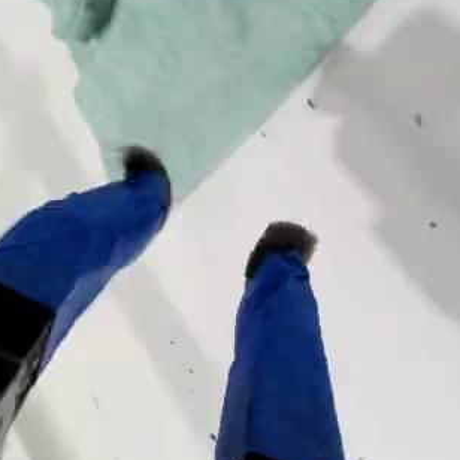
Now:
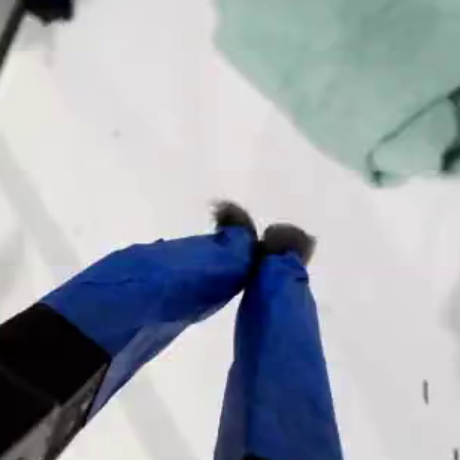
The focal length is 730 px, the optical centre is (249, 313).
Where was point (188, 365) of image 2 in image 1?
[217, 269]
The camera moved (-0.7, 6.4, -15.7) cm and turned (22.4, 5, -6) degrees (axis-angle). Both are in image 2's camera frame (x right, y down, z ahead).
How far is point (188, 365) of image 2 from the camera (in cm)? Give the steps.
In image 1: (217, 269)
Lens distortion: small
Without the rotation = (217, 269) rotated by (-22.4, -5, 6) degrees = (138, 557)
Disparity in y = 557 - 365 = 192 px
Pixels from centre = 557 - 313 = 244 px
Depth = (focal length * move down - pixels from centre * move ahead) / disparity = (730 * 6.4 - 244 * (-15.7)) / 192 = (4672 - (-3830.8)) / 192 = 8502.8 / 192 = 44.3 cm
